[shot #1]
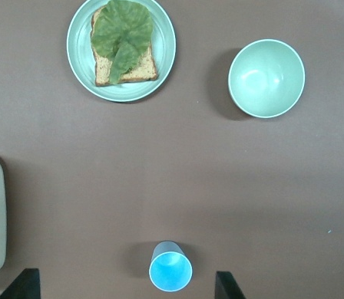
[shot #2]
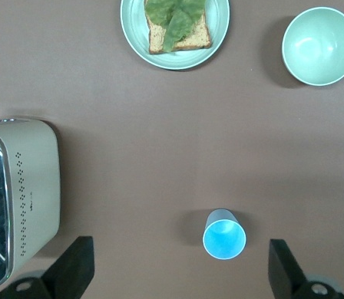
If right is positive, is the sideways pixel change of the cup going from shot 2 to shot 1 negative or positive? negative
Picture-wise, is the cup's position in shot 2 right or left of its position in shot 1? right
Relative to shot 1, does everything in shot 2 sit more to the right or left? right
